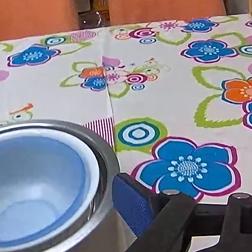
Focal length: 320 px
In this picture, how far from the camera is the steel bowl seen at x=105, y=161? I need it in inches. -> about 7.6 in
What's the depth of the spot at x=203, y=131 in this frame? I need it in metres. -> about 0.300 m
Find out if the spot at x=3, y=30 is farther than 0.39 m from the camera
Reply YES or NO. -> YES
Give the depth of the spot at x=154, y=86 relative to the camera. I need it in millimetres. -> about 378 mm
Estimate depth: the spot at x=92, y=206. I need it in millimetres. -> about 155 mm
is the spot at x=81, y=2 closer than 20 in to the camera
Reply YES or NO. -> NO
